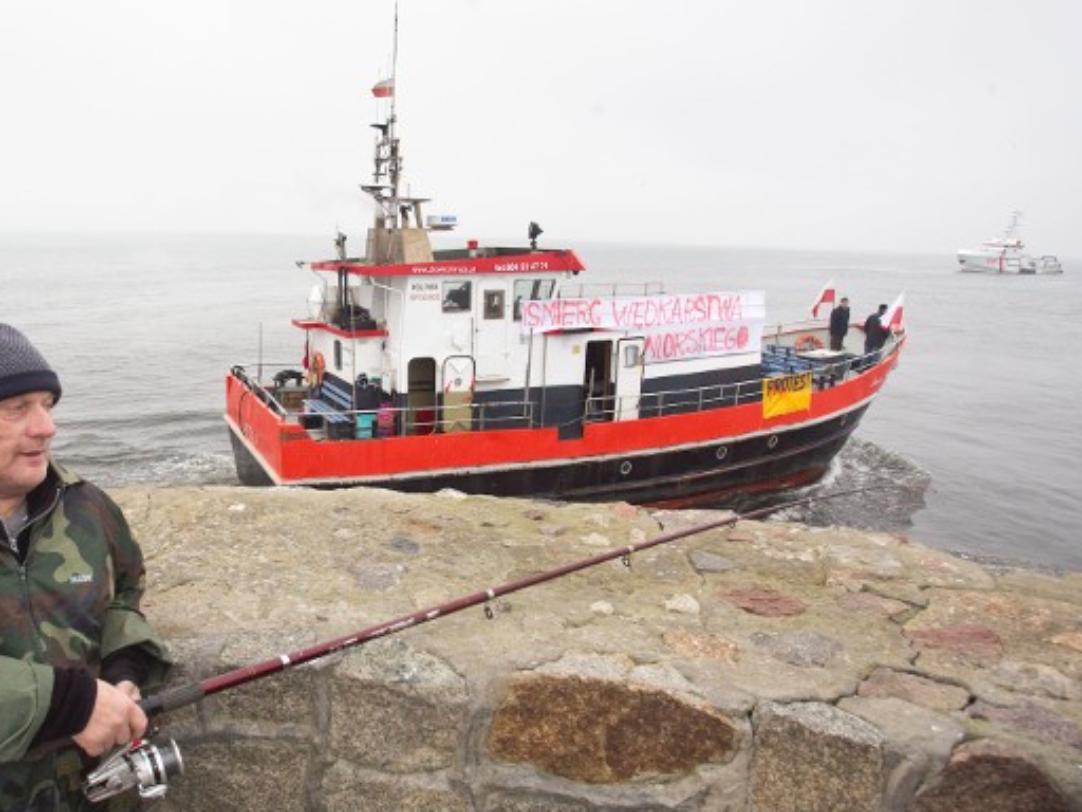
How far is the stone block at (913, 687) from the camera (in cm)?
214.3
